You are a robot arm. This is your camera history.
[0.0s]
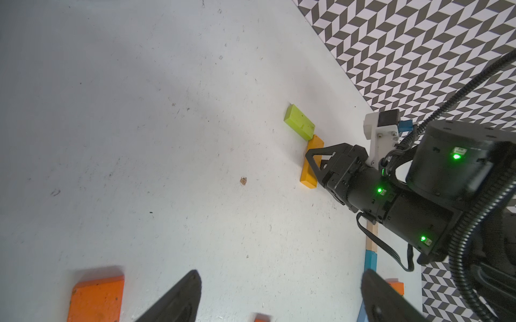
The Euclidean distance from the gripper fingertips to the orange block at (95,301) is 15.0 cm.
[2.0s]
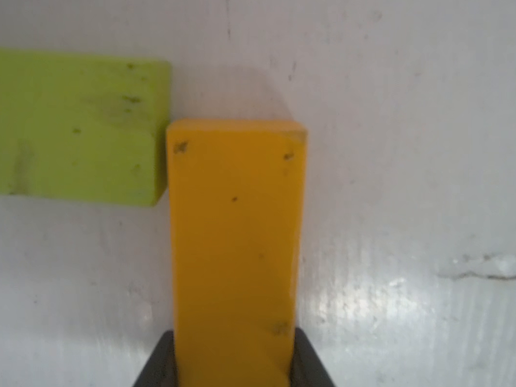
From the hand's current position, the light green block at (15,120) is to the left.
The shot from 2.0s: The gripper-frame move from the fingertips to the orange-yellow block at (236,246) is 0.5 cm right, 3.8 cm up and 0.7 cm back.
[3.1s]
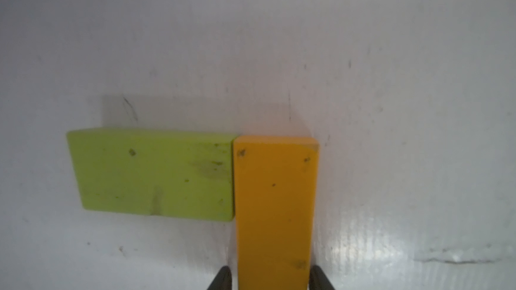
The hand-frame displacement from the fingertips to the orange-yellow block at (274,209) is 0.5 cm right, 4.2 cm up and 0.9 cm back.
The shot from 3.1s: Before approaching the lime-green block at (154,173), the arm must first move 3.7 cm left and 5.1 cm up.
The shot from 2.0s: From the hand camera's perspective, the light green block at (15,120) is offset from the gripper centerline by 6.3 cm up.
